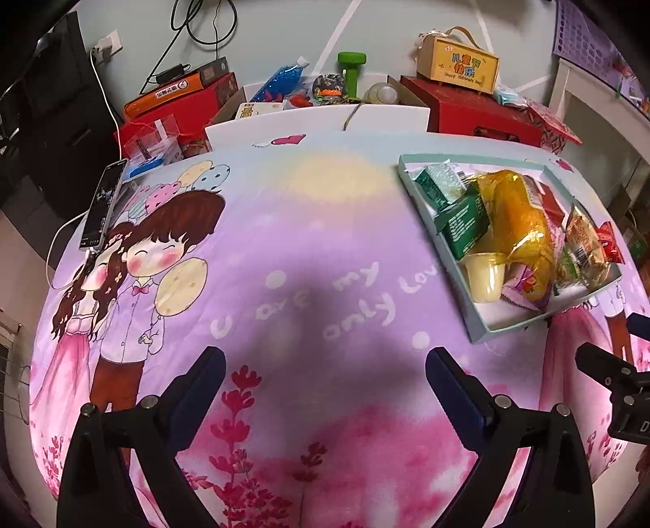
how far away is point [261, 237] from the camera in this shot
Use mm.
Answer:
It's 245 mm away.
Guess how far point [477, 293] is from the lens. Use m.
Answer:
Looks like 0.180 m.
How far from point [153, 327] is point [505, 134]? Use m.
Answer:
approx 0.724 m
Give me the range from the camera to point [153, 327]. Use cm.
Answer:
Around 19.7 cm.
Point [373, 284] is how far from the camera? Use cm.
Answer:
Its depth is about 20.9 cm.
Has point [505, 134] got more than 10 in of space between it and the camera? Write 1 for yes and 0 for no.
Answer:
1
